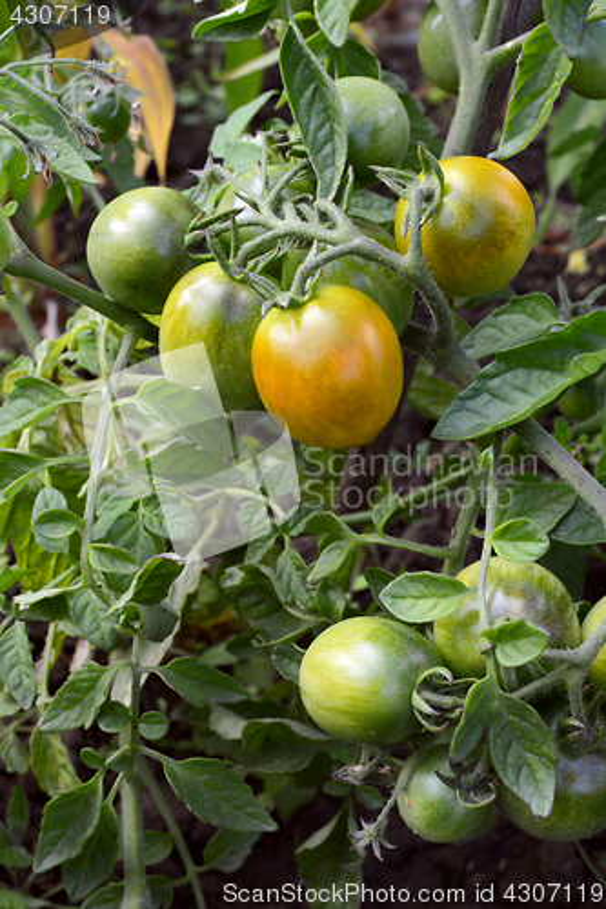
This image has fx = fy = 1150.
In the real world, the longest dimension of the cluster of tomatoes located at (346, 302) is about 0.153 meters.
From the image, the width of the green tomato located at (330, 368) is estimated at 0.052 meters.
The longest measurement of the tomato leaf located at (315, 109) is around 0.064 meters.
